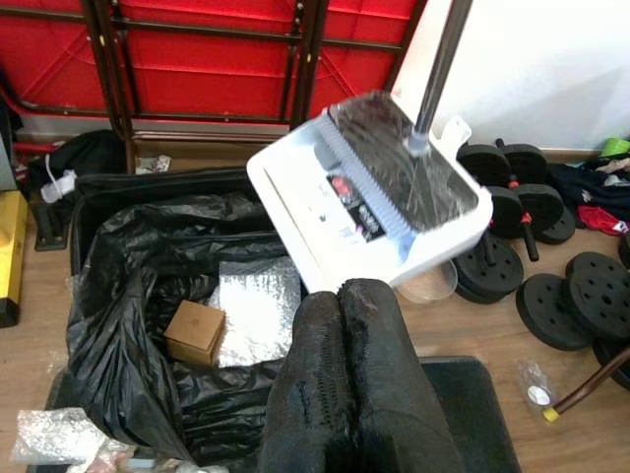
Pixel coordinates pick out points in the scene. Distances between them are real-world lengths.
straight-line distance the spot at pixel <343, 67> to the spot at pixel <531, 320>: 800 millimeters
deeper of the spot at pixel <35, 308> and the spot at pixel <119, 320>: the spot at pixel <35, 308>
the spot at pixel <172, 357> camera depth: 727 millimeters
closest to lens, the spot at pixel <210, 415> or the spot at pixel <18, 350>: the spot at pixel <210, 415>
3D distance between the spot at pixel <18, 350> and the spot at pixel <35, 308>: 89 millimeters
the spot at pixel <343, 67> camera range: 915 millimeters
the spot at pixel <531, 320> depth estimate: 1042 millimeters
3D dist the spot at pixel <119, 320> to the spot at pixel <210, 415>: 220 millimeters
